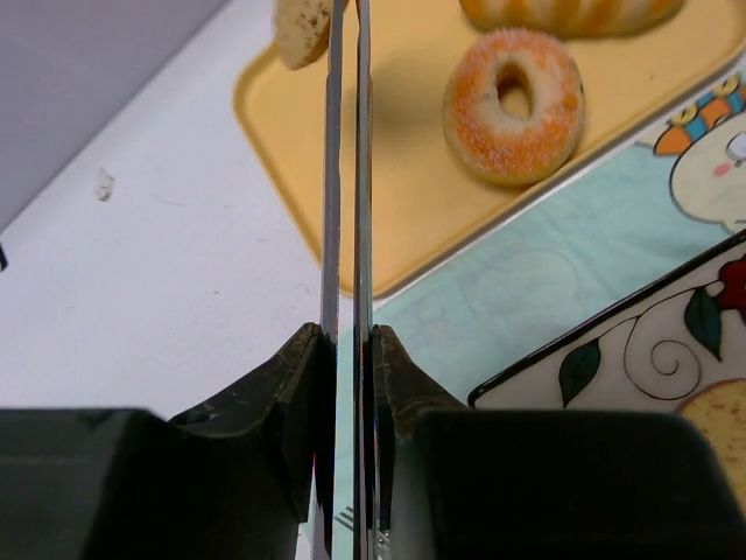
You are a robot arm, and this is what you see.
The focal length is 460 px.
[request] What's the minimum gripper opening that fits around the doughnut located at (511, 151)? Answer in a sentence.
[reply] A grasp on the doughnut located at (511, 151) requires a jaw opening of about 0.082 m.
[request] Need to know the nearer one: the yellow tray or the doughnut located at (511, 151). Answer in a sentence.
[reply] Of the yellow tray and the doughnut located at (511, 151), the camera is closer to the doughnut.
